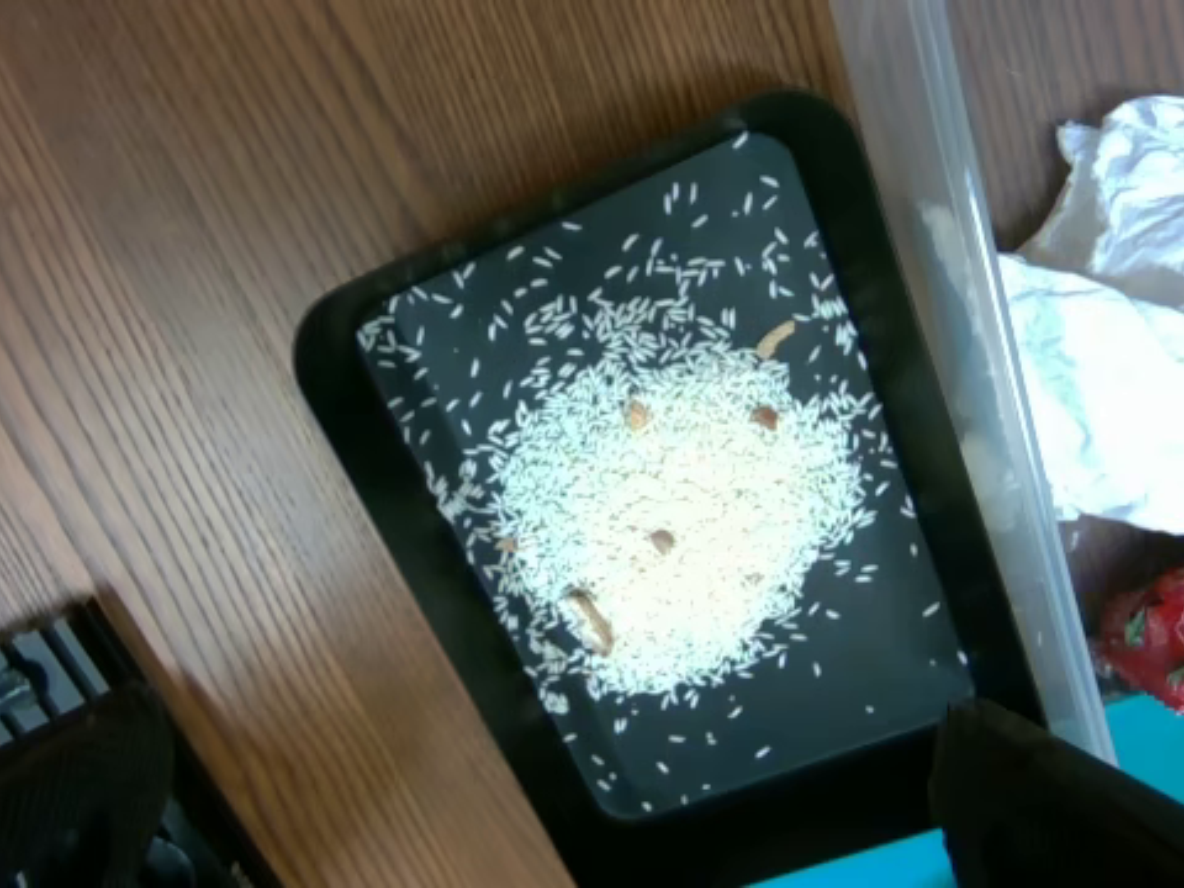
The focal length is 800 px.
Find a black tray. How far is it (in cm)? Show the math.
Position in the image: (862, 711)
Edge pixels: (445, 643), (945, 414)
Span in pixels = sqrt((945 - 445)^2 + (643 - 414)^2) = 550 px
Real span ≈ 20.8 cm
Depth = focal length * real span / span in pixels = 800 * 20.8 / 550 = 30.3 cm
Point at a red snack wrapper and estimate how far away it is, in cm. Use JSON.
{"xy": [1180, 627], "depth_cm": 27.0}
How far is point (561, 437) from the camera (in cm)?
30.1
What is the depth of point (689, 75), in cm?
26.4
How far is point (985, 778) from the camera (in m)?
0.085
